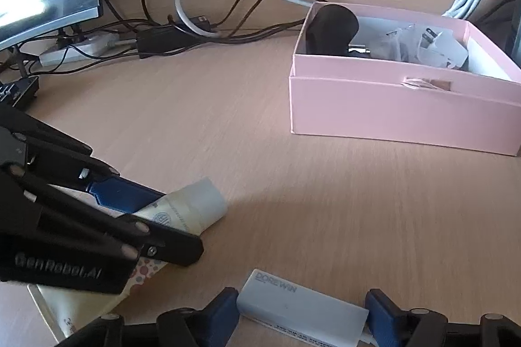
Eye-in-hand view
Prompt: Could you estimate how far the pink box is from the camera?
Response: 23.6 centimetres

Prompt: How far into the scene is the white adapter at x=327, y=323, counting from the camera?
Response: 13.3 centimetres

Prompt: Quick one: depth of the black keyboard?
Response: 33.3 centimetres

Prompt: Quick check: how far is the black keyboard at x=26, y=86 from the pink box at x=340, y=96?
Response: 44.0 centimetres

